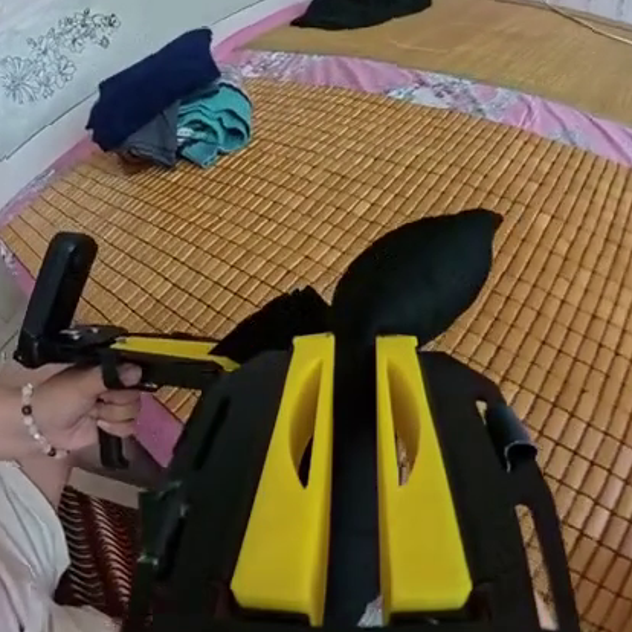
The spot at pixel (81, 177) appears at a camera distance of 117.9 centimeters.
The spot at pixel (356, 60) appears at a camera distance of 125.8 centimeters.
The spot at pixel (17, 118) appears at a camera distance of 116.9 centimeters.
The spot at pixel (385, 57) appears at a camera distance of 123.8 centimeters.
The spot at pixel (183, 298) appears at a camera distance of 76.6 centimeters.
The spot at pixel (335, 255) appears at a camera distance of 75.0 centimeters.
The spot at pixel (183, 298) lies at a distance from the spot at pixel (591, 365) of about 68.4 centimeters.
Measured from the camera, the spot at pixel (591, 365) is 52.8 centimeters away.
